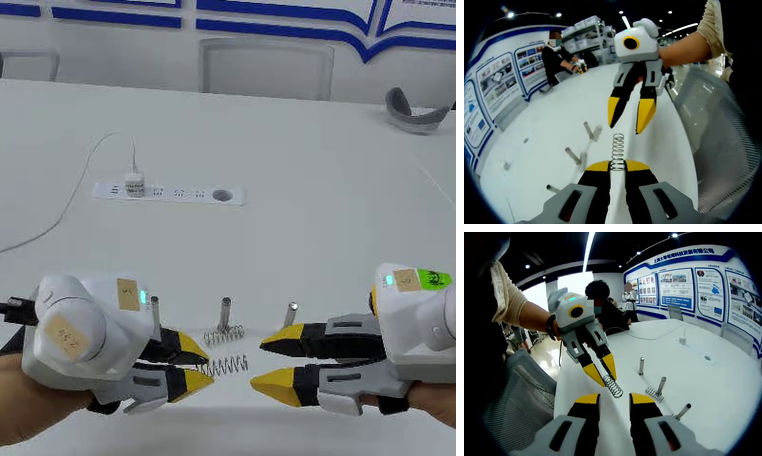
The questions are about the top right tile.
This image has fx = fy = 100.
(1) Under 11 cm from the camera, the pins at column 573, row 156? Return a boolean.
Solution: False
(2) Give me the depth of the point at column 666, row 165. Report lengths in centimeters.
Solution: Approximately 16.7 cm.
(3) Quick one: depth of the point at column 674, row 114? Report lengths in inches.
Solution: Approximately 11.2 in.
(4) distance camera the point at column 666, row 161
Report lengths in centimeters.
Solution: Approximately 17.3 cm.
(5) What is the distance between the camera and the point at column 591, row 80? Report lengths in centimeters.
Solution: Approximately 82.9 cm.
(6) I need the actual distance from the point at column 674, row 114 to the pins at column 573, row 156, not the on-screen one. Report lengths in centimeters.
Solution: Approximately 31.5 cm.
